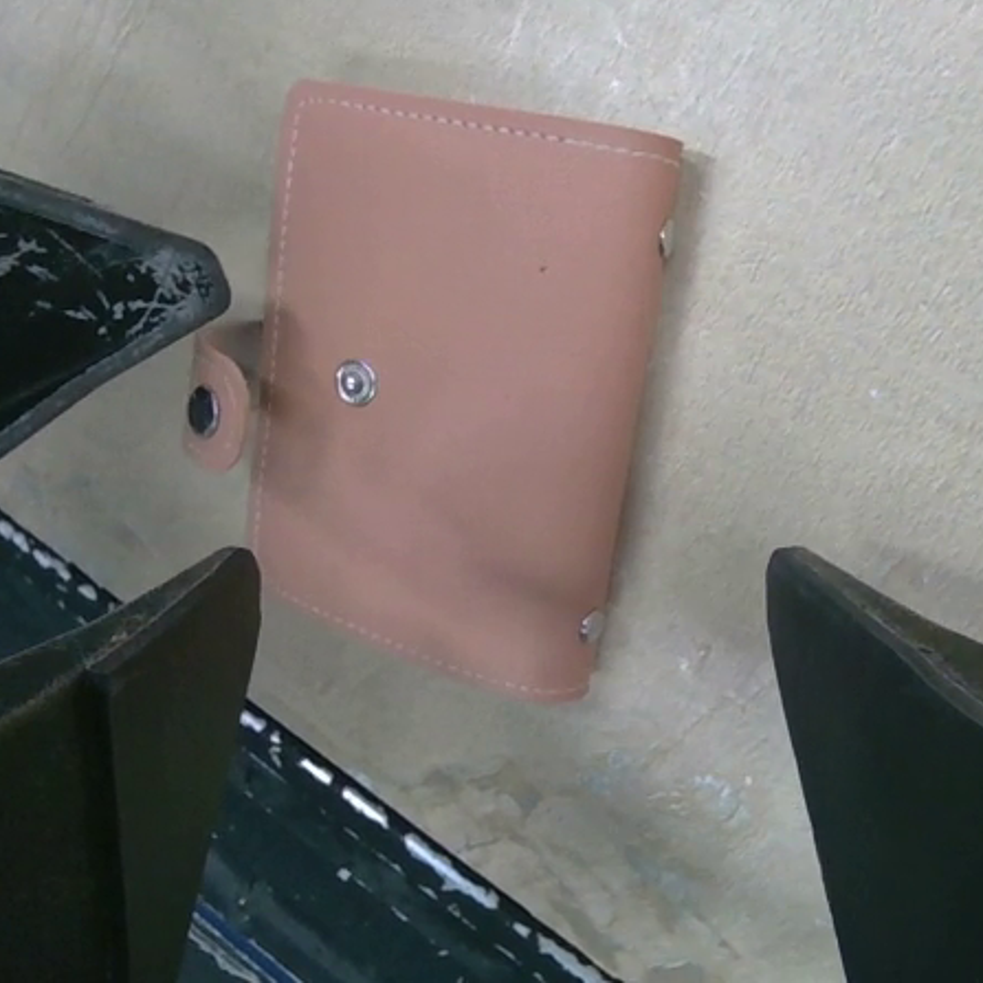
Measured only along the gripper's pointing direction, how far away from the fingertips is the card holder at 467,234 (centimetres)? around 5.5 cm
How far does the card holder at 467,234 sit to either side of the jaws (centimetres)? 0.8 cm left
